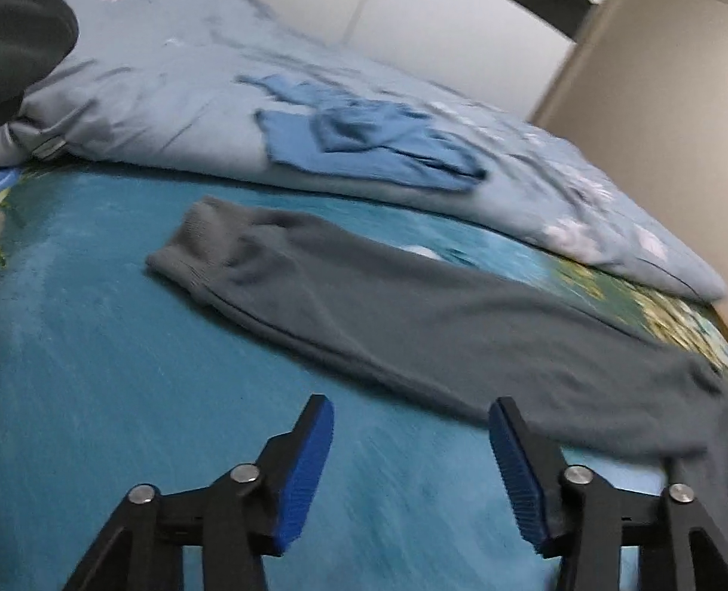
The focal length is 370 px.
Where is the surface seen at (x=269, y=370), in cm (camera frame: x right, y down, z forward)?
(-5.8, 4.5, 21.7)

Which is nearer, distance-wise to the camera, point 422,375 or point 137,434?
point 137,434

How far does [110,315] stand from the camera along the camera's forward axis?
199 mm

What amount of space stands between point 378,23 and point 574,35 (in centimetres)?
99.2

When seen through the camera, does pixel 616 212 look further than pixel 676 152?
No

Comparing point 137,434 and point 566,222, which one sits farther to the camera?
point 566,222

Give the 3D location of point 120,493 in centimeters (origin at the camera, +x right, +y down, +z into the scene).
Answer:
(-12.4, 9.5, 13.2)

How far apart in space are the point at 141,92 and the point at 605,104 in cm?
316.4

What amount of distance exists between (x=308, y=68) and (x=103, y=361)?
747 mm

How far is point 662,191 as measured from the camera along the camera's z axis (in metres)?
1.74

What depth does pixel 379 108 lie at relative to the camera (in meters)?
0.43

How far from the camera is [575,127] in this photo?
252.3 centimetres

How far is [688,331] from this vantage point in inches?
20.19

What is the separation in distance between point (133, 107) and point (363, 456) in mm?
371

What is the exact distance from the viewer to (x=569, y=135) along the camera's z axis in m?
2.60

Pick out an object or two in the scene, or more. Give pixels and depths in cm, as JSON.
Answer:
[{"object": "rolled light-blue flowered quilt", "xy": [162, 83], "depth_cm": 31.0}, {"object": "crumpled blue garment", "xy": [366, 143], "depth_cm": 38.5}, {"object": "teal flowered blanket", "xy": [103, 394], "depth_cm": 16.4}]

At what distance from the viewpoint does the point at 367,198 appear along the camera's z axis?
1.309ft

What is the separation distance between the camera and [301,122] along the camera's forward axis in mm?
381
